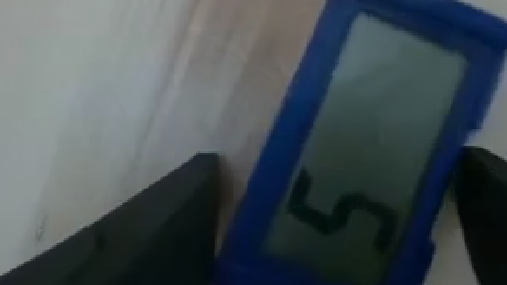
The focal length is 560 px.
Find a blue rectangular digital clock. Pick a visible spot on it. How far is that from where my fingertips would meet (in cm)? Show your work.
Where the fingertips would meet: at (343, 173), depth ~ 11.0 cm
Blue rectangular digital clock: at (329, 249), depth ~ 9.1 cm
Forward = object depth - fingertip depth = 9.1 - 11.0 = -1.9 cm
Right of the fingertips ~ -0.4 cm
Down from the fingertips ~ 0.9 cm
Total distance = sqrt(forward**2 + right**2 + down**2) = sqrt((-1.9)**2 + (-0.4)**2 + 0.9**2) = 2.1 cm
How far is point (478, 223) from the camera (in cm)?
9.5
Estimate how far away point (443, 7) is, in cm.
9.3
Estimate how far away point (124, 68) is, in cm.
10.4
